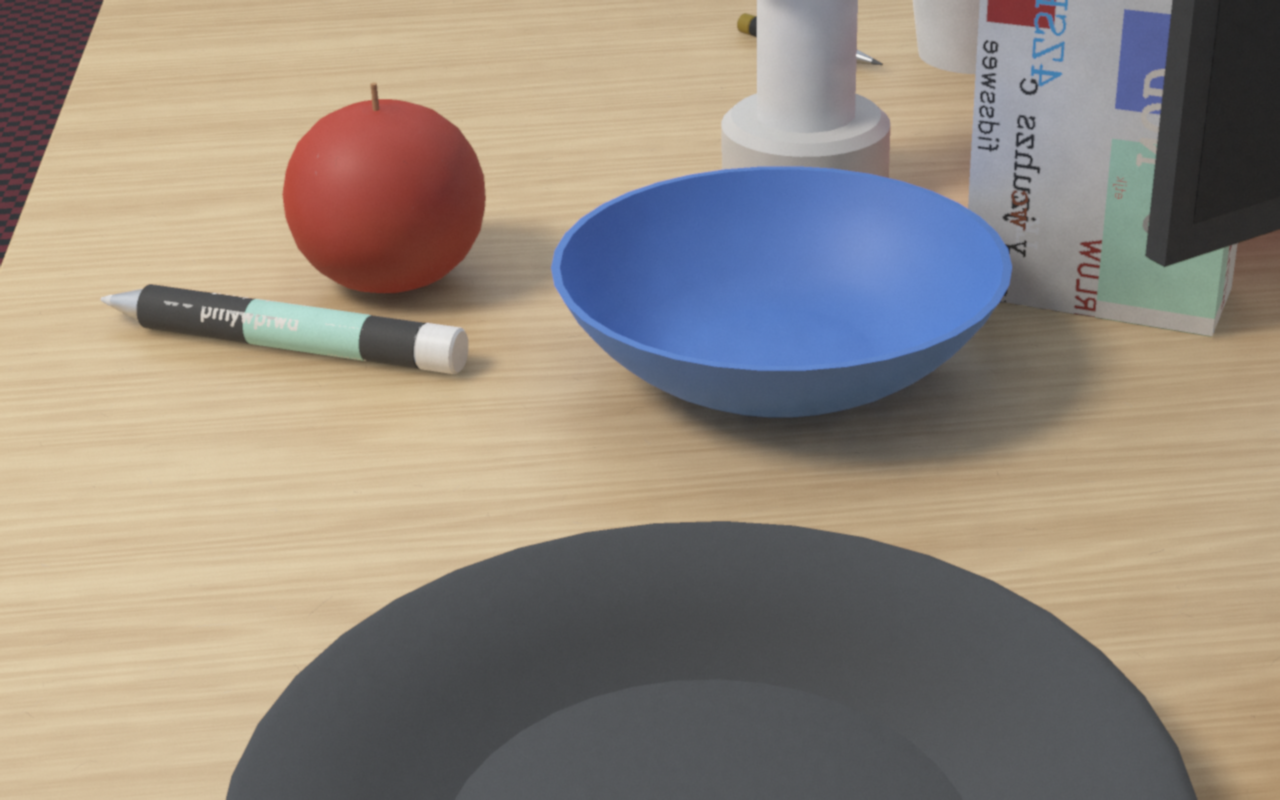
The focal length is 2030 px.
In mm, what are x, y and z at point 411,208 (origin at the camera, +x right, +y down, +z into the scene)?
(-83, -70, 737)

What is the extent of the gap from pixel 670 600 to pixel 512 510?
0.283ft

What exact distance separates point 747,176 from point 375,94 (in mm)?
142

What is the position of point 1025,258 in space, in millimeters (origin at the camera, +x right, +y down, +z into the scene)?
(141, -52, 744)

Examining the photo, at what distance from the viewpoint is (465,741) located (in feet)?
1.76

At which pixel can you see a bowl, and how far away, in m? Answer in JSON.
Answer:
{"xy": [781, 285], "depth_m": 0.759}

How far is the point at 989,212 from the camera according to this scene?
2.431ft

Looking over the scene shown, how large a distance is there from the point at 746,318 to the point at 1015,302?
3.99 inches

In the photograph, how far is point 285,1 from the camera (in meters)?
1.08

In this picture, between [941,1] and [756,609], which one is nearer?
[756,609]

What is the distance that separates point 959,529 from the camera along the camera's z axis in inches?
24.73

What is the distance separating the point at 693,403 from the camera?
700 millimetres

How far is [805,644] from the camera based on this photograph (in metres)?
0.56

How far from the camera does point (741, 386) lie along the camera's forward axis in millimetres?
644

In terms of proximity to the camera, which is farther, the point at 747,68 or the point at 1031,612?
the point at 747,68

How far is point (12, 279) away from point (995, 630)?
0.44m

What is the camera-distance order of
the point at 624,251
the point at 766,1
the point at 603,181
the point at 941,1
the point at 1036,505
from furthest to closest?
the point at 941,1, the point at 603,181, the point at 766,1, the point at 624,251, the point at 1036,505

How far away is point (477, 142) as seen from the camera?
35.61 inches
